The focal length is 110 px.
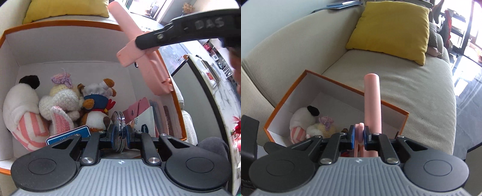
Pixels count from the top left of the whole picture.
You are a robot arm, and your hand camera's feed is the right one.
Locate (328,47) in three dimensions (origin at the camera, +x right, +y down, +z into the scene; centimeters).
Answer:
(-16.6, -28.2, 53.9)

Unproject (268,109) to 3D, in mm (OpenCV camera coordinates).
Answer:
(-357, 37, 329)

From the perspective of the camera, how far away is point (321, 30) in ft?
1.549

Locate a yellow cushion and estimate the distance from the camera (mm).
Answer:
(390, 29), 505 mm

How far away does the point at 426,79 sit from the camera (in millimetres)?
403

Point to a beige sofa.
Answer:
(399, 84)

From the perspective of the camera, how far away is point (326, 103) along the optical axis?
35.1 cm

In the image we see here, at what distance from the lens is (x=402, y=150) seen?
0.069 m

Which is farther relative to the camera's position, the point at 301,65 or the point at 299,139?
the point at 301,65

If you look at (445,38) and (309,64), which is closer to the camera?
(309,64)

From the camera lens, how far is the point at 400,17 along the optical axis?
479mm

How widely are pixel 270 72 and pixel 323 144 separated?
16.45 inches

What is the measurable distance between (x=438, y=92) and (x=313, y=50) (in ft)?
1.903

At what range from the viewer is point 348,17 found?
1.909ft

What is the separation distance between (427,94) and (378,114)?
325 millimetres

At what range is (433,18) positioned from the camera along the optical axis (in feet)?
2.811

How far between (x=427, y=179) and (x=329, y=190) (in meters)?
0.046

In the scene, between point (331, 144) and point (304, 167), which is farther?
point (331, 144)

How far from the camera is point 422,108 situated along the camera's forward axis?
12.86 inches
